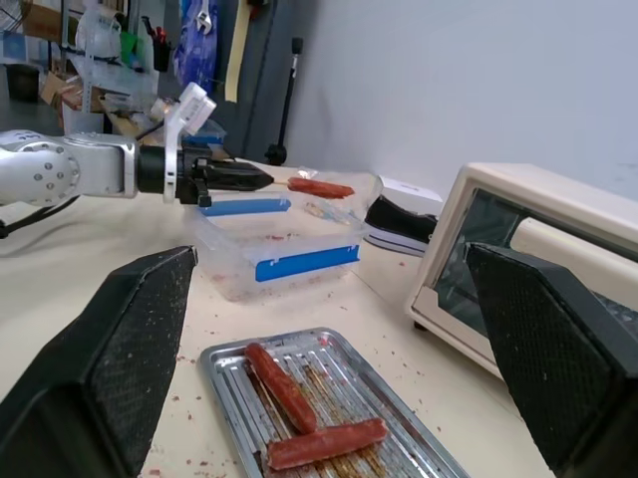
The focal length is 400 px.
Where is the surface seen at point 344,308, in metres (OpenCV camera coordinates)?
(0.033, 0.079, 0.450)

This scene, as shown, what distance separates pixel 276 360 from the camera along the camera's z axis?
1.104 ft

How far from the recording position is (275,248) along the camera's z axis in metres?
0.40

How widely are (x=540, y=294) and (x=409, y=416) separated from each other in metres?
0.27

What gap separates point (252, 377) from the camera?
310mm

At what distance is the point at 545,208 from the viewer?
325 mm

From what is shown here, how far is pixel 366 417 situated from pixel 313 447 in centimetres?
6.5

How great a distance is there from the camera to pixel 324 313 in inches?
16.99

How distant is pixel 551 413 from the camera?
69 millimetres

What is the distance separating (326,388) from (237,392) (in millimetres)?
73

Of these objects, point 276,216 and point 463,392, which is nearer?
point 463,392

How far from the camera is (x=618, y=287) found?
0.29 metres

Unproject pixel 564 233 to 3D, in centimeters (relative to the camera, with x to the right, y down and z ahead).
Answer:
(19.9, -0.4, 31.2)

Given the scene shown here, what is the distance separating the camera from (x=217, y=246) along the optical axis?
0.41 meters

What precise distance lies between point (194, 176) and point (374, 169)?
2.218 feet

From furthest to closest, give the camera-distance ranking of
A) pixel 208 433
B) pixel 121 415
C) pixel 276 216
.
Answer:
pixel 276 216
pixel 208 433
pixel 121 415

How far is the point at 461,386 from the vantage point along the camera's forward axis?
369 millimetres

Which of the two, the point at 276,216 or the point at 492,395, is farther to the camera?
the point at 276,216

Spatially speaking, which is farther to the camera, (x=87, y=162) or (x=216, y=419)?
(x=87, y=162)

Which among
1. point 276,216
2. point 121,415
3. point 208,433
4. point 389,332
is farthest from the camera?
point 276,216

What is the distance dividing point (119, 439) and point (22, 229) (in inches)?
18.49

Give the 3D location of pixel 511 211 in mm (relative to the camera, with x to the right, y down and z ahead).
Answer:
(175, -24, 349)

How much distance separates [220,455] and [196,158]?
0.28 m
